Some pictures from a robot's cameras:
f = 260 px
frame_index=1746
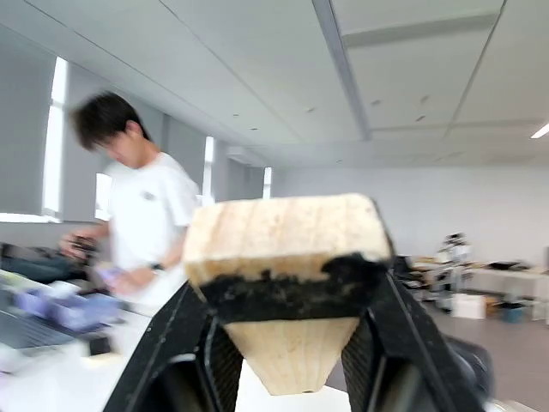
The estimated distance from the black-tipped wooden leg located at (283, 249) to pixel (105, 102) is one hundred seventeen centimetres.
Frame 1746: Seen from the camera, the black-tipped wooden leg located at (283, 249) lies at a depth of five centimetres.
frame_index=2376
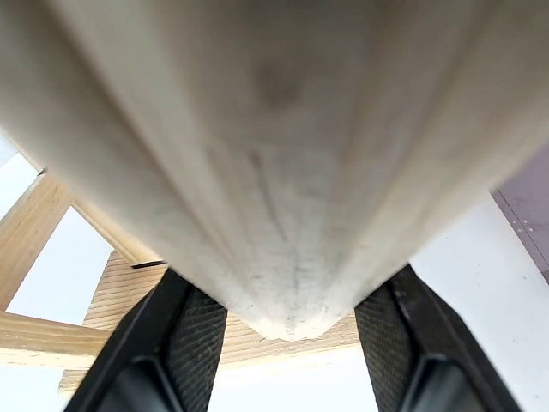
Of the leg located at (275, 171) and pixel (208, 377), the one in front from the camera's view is the leg located at (275, 171).
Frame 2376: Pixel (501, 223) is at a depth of twenty-eight centimetres.
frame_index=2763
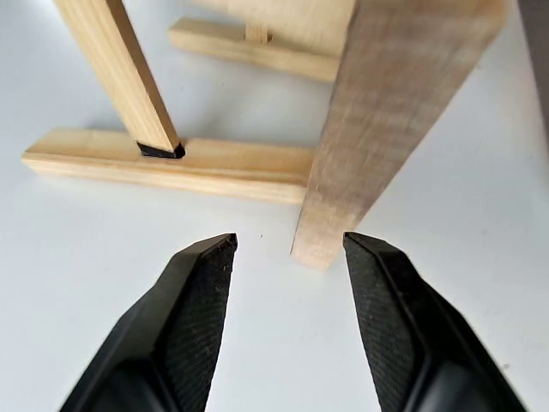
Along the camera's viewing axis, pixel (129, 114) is seventeen centimetres out.
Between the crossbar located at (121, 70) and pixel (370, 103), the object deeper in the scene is the crossbar located at (121, 70).
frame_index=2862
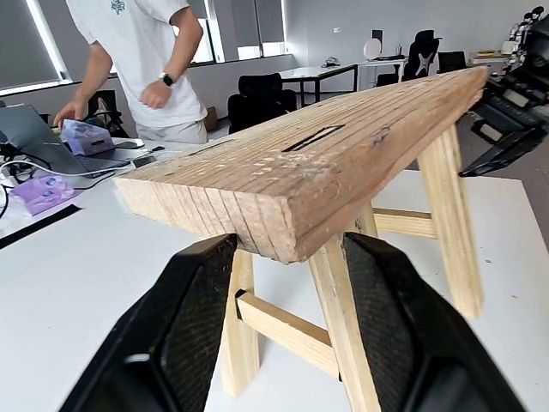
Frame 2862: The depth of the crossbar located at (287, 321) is eighteen centimetres.
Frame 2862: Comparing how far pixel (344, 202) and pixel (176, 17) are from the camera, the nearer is pixel (344, 202).
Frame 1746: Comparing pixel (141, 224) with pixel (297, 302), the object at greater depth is pixel (141, 224).
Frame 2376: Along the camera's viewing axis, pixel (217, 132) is four centimetres out.
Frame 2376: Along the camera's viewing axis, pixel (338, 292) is seven centimetres out.
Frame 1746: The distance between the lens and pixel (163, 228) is one hundred three centimetres.
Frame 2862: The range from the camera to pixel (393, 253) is seven centimetres.
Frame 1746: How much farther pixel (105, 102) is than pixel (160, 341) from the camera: eighty-eight centimetres.
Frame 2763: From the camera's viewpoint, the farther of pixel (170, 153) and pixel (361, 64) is pixel (170, 153).
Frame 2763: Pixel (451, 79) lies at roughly six centimetres from the camera.
